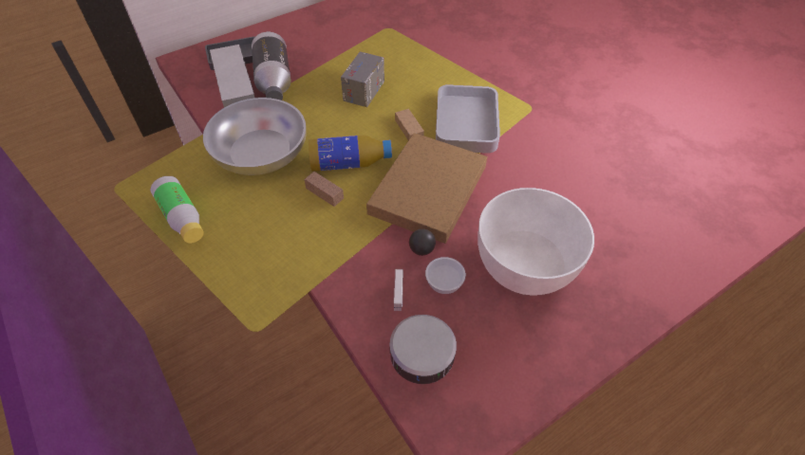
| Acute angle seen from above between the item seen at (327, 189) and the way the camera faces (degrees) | 52 |
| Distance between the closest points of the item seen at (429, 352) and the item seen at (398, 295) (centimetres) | 2.7 |
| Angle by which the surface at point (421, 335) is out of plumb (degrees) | 90 |
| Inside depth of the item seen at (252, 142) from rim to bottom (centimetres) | 4.4 |
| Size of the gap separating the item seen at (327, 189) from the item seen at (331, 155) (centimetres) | 0.7 |
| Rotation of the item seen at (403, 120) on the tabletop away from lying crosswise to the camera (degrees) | 66 |
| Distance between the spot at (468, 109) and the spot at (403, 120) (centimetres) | 13.0 |
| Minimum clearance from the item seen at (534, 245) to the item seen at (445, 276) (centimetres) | 2.9 |
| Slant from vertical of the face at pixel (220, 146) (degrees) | 49 |
